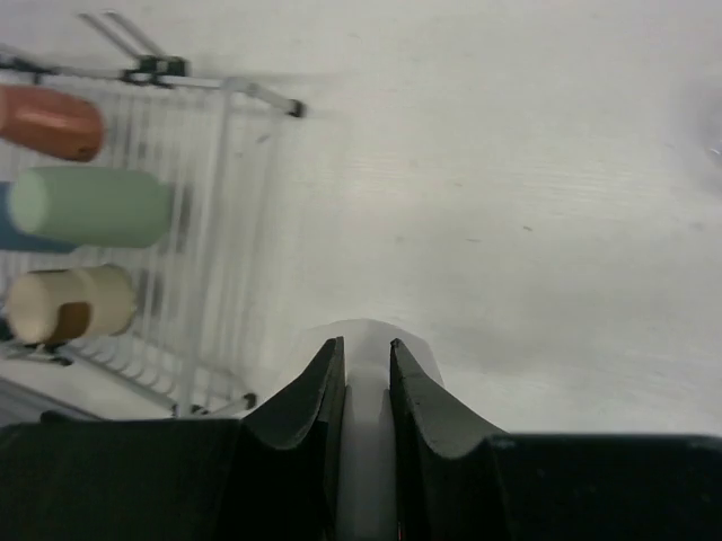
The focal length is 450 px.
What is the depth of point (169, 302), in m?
0.503
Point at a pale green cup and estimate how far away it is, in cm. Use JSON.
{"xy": [96, 206], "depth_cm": 36.8}
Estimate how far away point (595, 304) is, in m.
0.323
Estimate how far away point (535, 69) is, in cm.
33.0
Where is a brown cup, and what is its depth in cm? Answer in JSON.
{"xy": [46, 122], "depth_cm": 40.3}
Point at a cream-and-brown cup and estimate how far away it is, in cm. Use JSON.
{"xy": [68, 304], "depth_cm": 39.9}
